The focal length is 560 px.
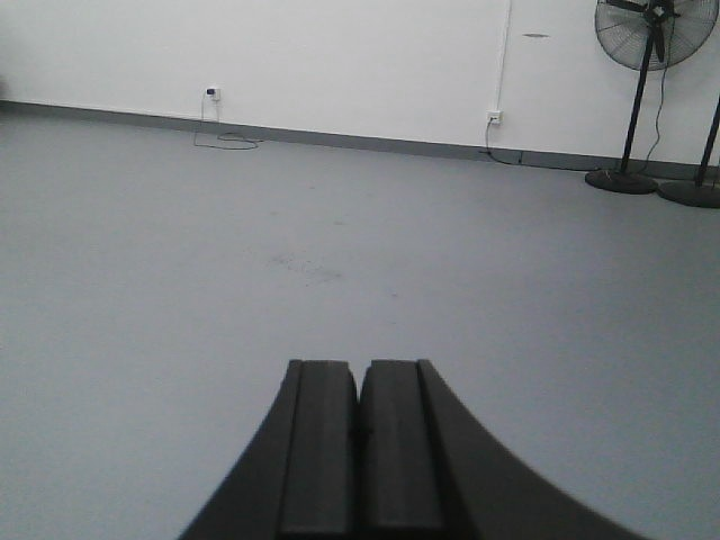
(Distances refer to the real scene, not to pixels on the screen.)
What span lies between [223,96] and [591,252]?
2.879 meters

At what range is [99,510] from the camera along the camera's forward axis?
45.83 inches

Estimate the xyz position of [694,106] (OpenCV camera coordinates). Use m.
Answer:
(1.930, -0.826, 3.254)

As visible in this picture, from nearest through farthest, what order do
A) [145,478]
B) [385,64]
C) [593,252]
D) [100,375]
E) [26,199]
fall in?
1. [145,478]
2. [100,375]
3. [593,252]
4. [26,199]
5. [385,64]

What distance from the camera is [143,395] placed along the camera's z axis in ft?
4.905

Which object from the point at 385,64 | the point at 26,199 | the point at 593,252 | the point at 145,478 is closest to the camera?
the point at 145,478

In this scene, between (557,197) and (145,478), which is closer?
(145,478)

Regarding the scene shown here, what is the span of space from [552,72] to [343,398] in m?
3.714

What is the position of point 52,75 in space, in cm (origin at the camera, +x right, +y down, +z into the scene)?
(-243.9, -138.0, 448.6)

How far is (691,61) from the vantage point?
3.167 metres

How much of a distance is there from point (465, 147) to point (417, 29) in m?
0.817

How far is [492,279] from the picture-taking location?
216.5 cm

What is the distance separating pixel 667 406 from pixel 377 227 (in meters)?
1.450

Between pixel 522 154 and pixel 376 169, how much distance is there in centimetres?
99.4

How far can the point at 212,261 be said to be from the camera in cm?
225.3

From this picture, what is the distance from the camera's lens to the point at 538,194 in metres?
3.150

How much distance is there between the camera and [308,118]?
4.031 m

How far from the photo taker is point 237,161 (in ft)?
11.850

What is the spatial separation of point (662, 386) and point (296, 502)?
1.749 metres

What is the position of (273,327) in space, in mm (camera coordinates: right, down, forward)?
(-277, 254, 1809)

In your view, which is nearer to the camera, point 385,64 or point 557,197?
point 557,197

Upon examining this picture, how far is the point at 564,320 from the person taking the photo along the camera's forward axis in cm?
190.4

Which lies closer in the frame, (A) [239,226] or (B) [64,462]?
(B) [64,462]
